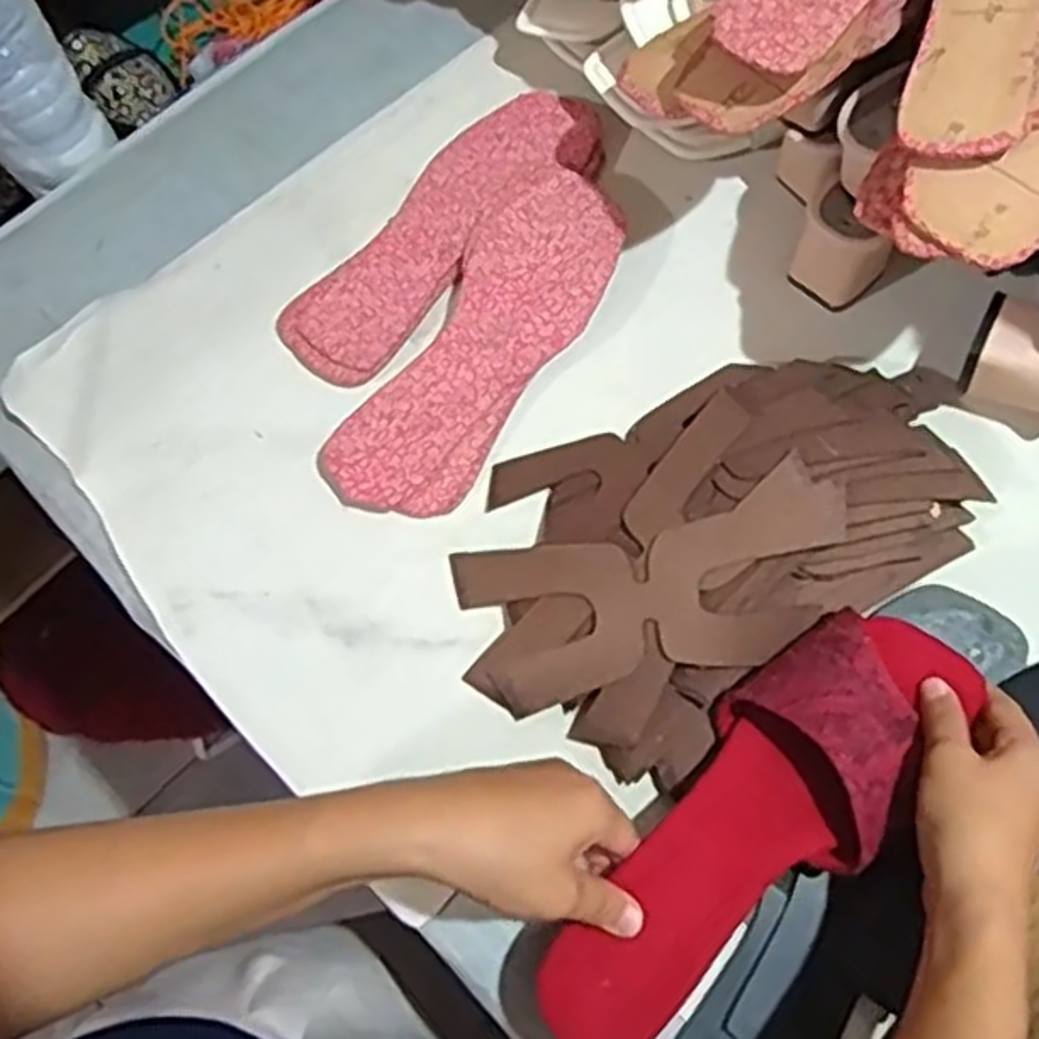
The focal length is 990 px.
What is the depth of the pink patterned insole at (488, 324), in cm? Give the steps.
Edge pixels: (600, 188), (366, 511)
Actual span ≈ 24.0 cm
Span in pixels = √((600 - 366)² + (511 - 188)²) = 399 px
Depth = focal length × actual span / span in pixels = 990 × 24.0 / 399 = 59.5 cm
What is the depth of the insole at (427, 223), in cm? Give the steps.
Edge pixels: (296, 359), (586, 103)
Actual span ≈ 25.0 cm
Span in pixels = √((586 - 296)² + (359 - 103)²) = 387 px
Depth = focal length × actual span / span in pixels = 990 × 25.0 / 387 = 64.0 cm
